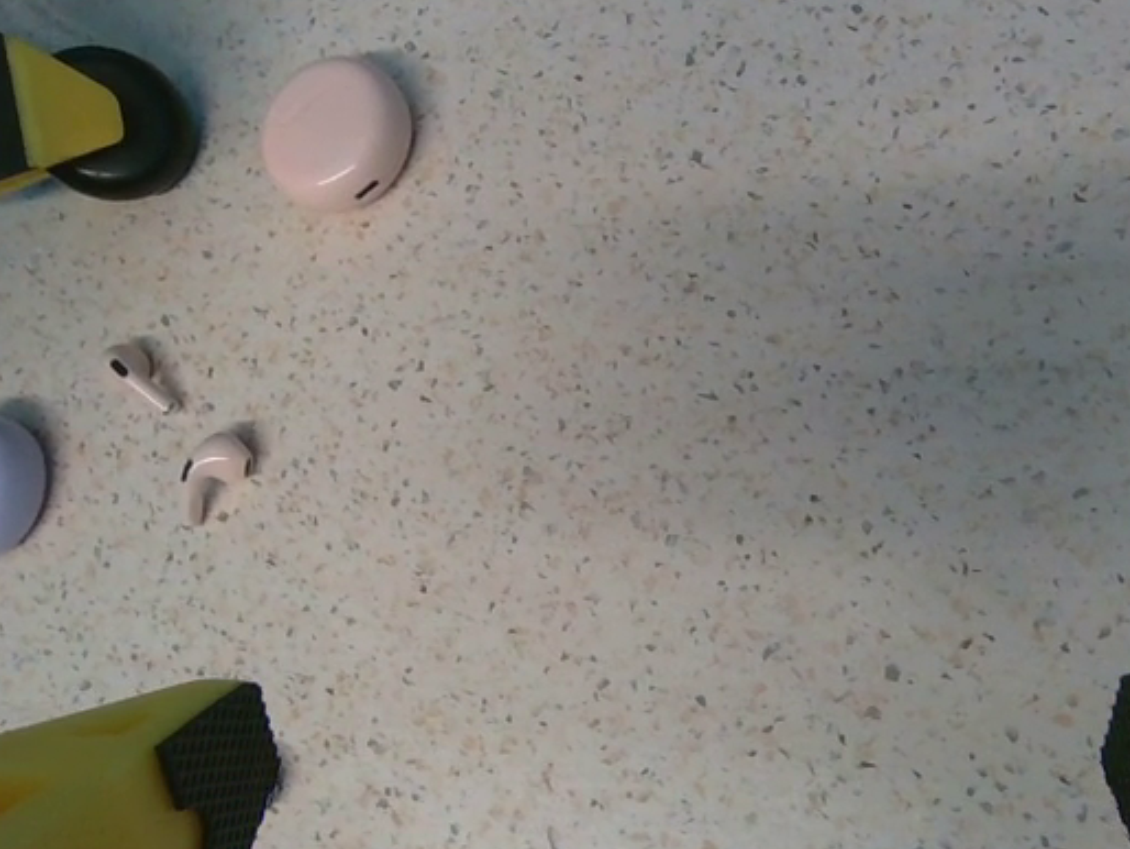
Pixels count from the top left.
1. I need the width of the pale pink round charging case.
Around 4.7 centimetres.
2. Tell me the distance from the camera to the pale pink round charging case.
Around 25.6 centimetres.
